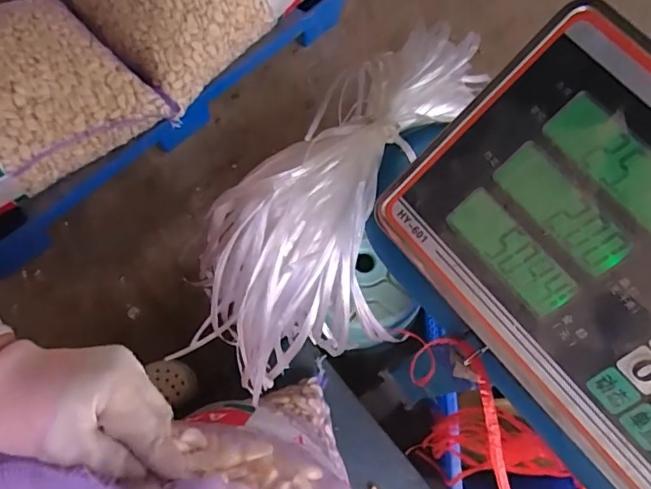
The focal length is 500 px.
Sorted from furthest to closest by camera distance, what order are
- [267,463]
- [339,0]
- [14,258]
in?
1. [339,0]
2. [14,258]
3. [267,463]

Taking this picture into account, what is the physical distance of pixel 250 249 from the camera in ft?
1.218

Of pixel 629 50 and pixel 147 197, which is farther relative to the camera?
pixel 147 197

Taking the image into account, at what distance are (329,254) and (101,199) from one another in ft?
3.214

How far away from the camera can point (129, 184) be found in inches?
47.81

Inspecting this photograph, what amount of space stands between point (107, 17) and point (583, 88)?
1.110m

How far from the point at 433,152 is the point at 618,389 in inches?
5.80

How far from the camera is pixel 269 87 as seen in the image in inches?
52.99

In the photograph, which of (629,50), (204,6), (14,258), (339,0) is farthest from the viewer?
(339,0)

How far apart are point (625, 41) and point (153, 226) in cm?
109.8

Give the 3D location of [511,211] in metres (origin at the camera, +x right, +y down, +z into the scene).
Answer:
(0.094, -0.017, 0.252)

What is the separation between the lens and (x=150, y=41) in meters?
1.059

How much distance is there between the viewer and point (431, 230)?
0.892 feet

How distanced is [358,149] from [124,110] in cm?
82.2

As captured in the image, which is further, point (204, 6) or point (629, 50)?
point (204, 6)

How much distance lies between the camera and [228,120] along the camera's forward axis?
1.327 metres

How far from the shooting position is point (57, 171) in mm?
1018

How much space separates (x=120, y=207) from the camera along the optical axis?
1.174 meters

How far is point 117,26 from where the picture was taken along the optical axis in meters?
1.059

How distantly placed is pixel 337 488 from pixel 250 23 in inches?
39.01

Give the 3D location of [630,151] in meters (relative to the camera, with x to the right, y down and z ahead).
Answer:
(0.140, -0.043, 0.229)

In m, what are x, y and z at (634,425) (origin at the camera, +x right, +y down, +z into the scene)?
(0.146, 0.086, 0.235)

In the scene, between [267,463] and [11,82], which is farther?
[11,82]
